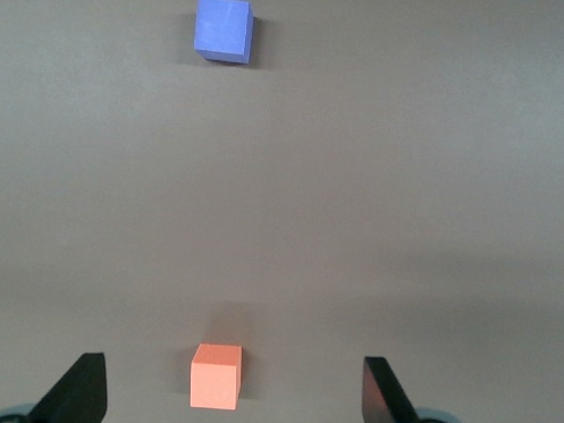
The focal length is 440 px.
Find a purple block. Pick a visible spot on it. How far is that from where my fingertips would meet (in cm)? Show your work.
Where the fingertips would meet: pixel (238, 364), depth ≈ 16.4 cm
Purple block: pixel (225, 27), depth ≈ 50.8 cm
Forward = object depth − fingertip depth = 50.8 − 16.4 = 34.4 cm
Right of the fingertips ≈ -3.8 cm
Down from the fingertips ≈ -26.5 cm
Total distance = √(forward² + right² + down²) = √(34.4² + (-3.8)² + (-26.5)²) = 43.6 cm
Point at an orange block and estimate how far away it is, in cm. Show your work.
Position in the image: (216, 375)
Edge pixels: (213, 409), (217, 344)
Span in pixels = √((217 − 213)² + (409 − 344)²) = 65 px
Actual span ≈ 8.4 cm
Distance = focal length × actual span ÷ span in pixels = 440 × 8.4 ÷ 65 = 56.9 cm
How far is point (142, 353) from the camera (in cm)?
63.4
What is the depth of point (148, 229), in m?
0.605
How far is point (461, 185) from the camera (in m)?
0.577
